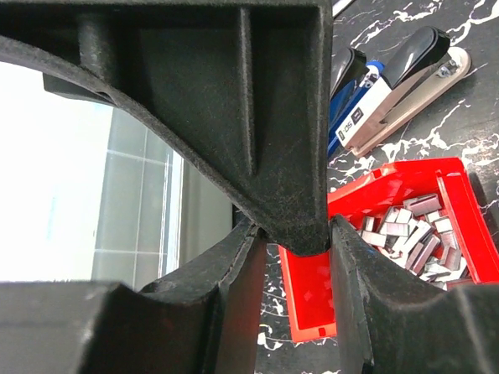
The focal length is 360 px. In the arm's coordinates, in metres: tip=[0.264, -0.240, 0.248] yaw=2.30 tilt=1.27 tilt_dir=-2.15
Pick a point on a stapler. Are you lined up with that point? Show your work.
Stapler: at (428, 64)
Where the gripper would land if lowered straight down: (458, 255)
Offset right in the picture ≈ 0.005 m, ignoring height (the point only appears left of the landing spot because of the viewpoint)
Offset up in the picture ≈ 0.170 m
Picture right, in the arm's axes = (cos(yaw), sin(yaw)) = (cos(2.30), sin(2.30)) = (-0.666, 0.746)
Picture up, in the arm's axes = (-sin(yaw), cos(yaw)) = (-0.746, -0.666)
Move = offset right × picture right + offset up × picture up = 0.005 × (-0.666, 0.746) + 0.170 × (-0.746, -0.666) = (-0.130, -0.109) m
Target = tip + move = (0.264, -0.240) + (-0.130, -0.109) = (0.134, -0.349) m
Distance to move = √((-0.130)² + (-0.109)²) = 0.170 m
Lined up (within 0.02 m)? 0.170 ≥ 0.02, so no
